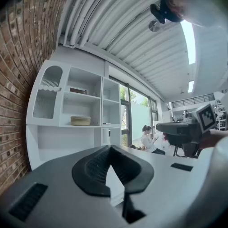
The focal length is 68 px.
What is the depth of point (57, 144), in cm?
67.6
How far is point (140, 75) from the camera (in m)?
1.951
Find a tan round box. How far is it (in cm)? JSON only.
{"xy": [80, 120], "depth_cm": 63.4}
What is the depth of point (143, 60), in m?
1.427
